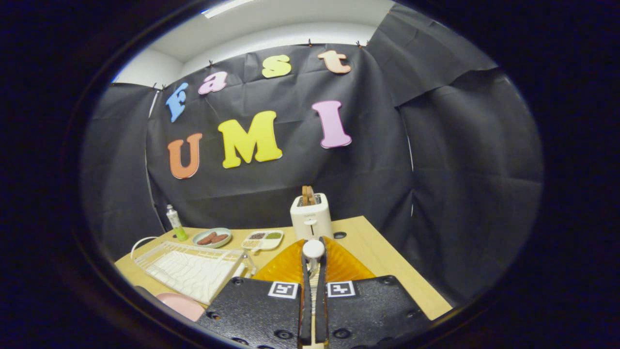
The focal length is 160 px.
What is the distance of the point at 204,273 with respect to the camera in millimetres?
279

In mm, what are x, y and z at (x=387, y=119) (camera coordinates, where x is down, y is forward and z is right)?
(-369, 725, 396)

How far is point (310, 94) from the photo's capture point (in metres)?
0.737

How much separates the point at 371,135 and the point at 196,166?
992 mm

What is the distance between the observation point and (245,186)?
29.20 inches

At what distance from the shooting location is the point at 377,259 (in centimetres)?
33.6

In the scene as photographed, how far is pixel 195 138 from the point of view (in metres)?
0.691

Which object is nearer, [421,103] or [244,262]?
[244,262]

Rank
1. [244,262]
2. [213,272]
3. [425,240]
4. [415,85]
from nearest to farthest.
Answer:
[213,272] < [244,262] < [415,85] < [425,240]

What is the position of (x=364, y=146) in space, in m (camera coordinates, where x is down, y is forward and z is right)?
(-0.194, 0.767, 0.257)

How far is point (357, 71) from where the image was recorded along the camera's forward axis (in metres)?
0.701

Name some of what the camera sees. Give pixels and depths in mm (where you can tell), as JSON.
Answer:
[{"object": "amber ribbed plate", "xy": [339, 265], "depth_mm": 94}, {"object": "white wire dish rack", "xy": [191, 267]}, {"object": "pink dish", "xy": [183, 305]}, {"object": "small green-based bottle", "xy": [176, 223]}, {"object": "white toaster", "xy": [311, 216], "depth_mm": 440}, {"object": "white spoon", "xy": [313, 249]}]

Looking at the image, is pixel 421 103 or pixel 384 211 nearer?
pixel 421 103

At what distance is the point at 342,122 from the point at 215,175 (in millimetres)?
747

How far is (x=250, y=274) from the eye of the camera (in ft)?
1.047

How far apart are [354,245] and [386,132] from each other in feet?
2.149

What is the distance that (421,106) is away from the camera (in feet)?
1.761

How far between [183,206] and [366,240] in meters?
1.028
